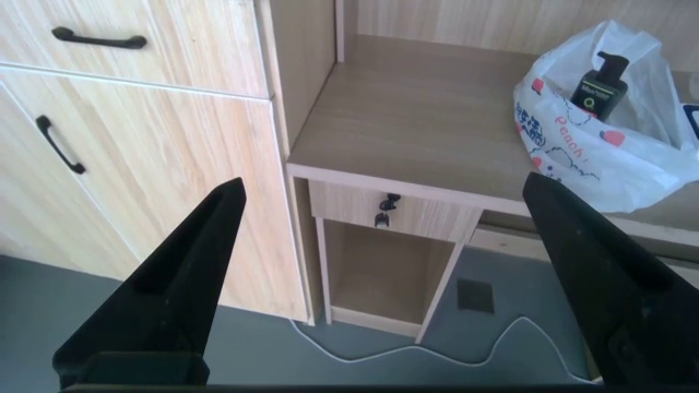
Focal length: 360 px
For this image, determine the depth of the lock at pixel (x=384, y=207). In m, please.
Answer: 0.547 m
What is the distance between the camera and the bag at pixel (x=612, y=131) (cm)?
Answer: 46.0 cm
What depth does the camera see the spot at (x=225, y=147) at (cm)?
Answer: 53.8 cm
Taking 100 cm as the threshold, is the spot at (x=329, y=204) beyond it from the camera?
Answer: No
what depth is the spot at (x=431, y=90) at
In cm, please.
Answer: 66.1 cm
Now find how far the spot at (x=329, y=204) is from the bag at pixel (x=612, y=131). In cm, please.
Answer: 40.8 cm
